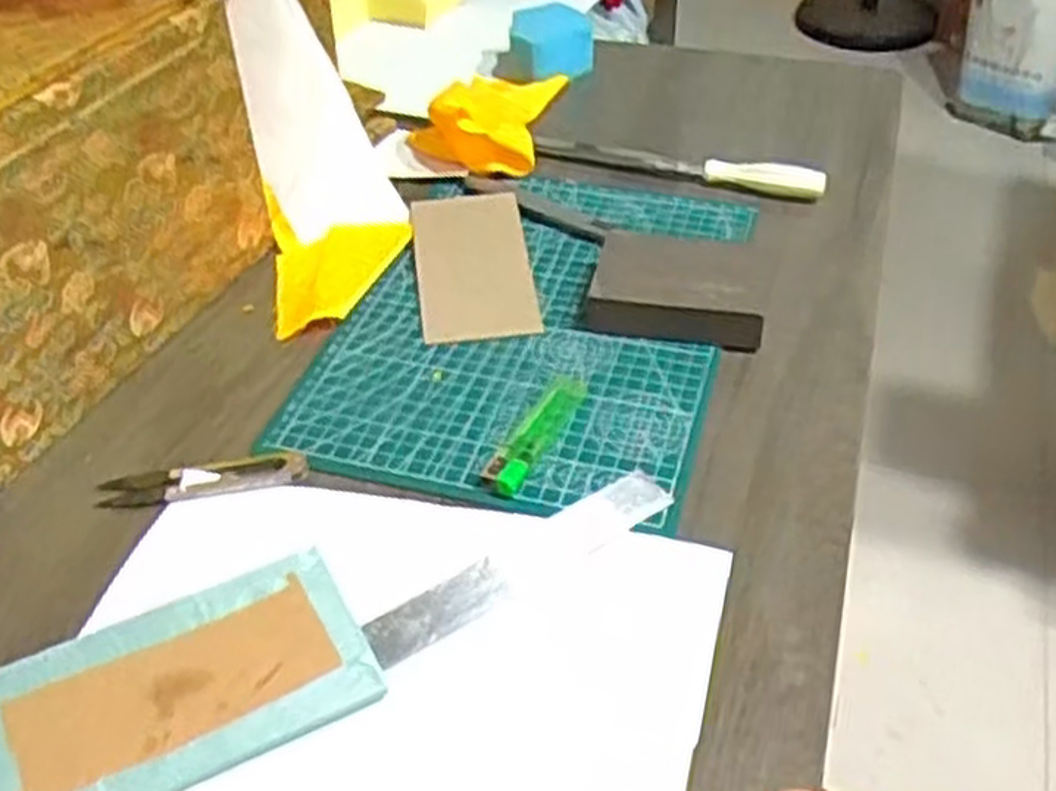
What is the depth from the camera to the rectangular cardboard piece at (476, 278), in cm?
65.3
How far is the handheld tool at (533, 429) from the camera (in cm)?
54.5
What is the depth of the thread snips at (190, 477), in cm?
53.0
